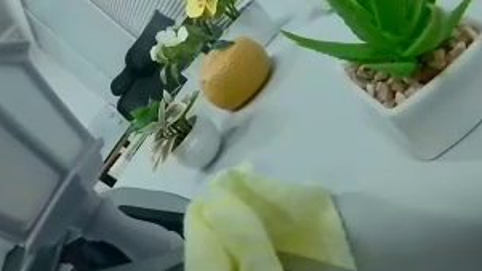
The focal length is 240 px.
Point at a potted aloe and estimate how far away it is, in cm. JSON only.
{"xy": [418, 64], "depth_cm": 6.9}
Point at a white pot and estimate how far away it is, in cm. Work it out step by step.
Location: (202, 143)
Edges: (187, 166), (213, 124)
Apparent span = √((213 - 187)² + (166 - 124)²) = 49 px
True span ≈ 5.3 cm
Depth = focal length · true span / apparent span = 240 · 5.3 / 49 = 26.0 cm
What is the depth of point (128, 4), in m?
1.205
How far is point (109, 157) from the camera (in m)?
1.632
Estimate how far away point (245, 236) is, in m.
0.081
